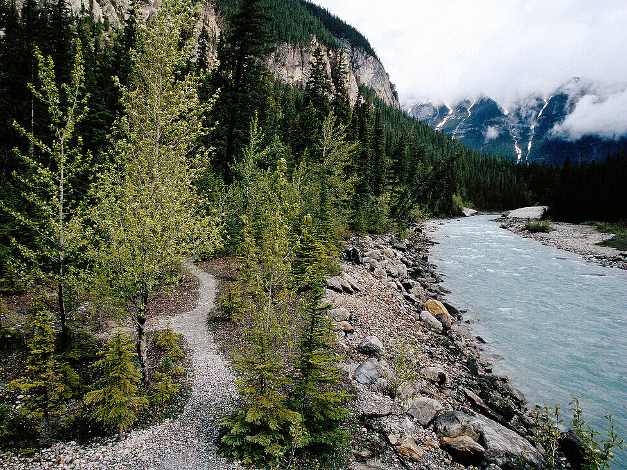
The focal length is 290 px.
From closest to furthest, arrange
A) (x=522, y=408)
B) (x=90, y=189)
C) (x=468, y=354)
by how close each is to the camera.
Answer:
(x=90, y=189) < (x=522, y=408) < (x=468, y=354)

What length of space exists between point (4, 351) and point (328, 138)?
2303cm

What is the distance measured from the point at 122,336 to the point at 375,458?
657cm

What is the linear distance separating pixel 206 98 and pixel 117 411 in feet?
133

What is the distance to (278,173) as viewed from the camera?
6163 mm

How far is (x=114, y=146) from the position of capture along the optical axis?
7.75 meters

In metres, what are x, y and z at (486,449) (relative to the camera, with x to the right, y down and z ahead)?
(4.42, 5.48, 7.42)

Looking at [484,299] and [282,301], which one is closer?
[282,301]

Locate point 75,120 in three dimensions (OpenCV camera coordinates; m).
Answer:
(-6.73, -3.25, 8.21)

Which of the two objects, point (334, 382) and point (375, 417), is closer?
point (334, 382)

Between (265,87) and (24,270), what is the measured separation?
105 feet

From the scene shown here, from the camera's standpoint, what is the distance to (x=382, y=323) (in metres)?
14.7

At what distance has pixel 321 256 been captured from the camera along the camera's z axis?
15.2m

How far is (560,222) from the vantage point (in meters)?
65.1

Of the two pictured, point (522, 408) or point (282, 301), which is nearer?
point (282, 301)

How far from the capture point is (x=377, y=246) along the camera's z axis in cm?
2921

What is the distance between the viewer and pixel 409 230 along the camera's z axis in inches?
1884

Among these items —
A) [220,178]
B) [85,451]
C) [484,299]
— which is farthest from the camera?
[220,178]

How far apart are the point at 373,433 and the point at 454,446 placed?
207 centimetres

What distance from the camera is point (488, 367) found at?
12.5 m

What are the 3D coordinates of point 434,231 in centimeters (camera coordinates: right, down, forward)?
(2269, -74, 5475)

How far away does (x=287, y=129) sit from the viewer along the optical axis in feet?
156

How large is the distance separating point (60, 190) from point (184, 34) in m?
5.67
